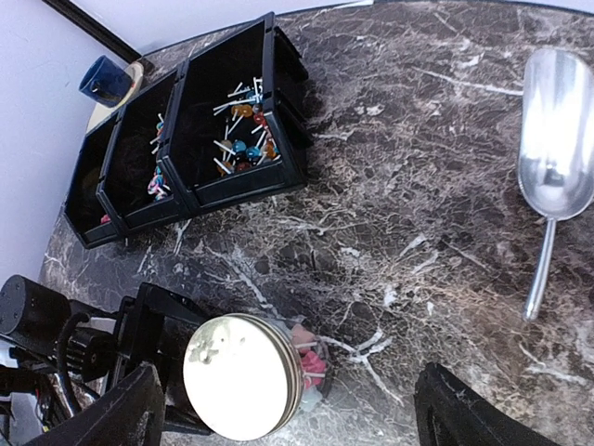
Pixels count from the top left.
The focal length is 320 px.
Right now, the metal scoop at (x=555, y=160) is 7 inches from the gripper tips.
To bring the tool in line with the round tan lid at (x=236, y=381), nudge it left.
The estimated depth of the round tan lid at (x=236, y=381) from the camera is 7 inches.
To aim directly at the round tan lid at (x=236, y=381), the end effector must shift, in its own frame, down.
